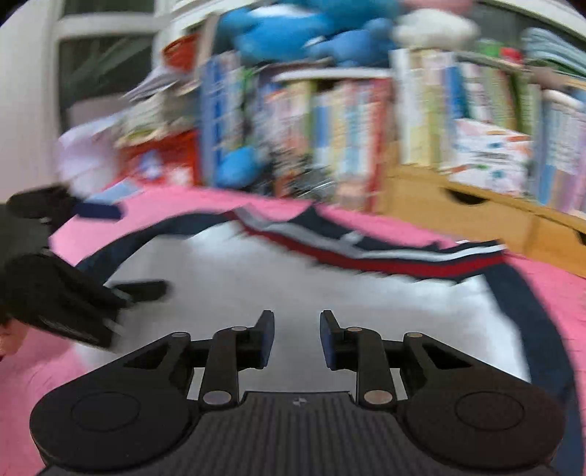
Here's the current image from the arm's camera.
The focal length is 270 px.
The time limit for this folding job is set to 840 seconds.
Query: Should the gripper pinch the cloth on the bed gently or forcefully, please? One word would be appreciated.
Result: Gently
Query: If I'm looking through this camera, how far away is the spot at (419, 48) (centimetres)? Reply in plain English.
Result: The distance between the lens and the spot at (419, 48) is 32.1 cm.
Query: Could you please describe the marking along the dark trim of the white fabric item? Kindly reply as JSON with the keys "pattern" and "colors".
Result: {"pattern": "stripes", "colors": ["red", "white"]}
Query: Looking at this photo, what's the depth of the spot at (152, 205) (centimetres)? Reply in plain English.
Result: The range from the camera to the spot at (152, 205) is 48.4 cm.
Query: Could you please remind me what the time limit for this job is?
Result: 840 seconds
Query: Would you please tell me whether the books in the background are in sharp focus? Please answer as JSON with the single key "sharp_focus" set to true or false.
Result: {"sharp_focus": false}
Query: As seen in the photo, which lies farther from the camera: the spot at (492, 390) or the spot at (421, 40)? Reply in plain English.
Result: Comparing how far the spot at (492, 390) and the spot at (421, 40) are from the camera, the farther is the spot at (421, 40).
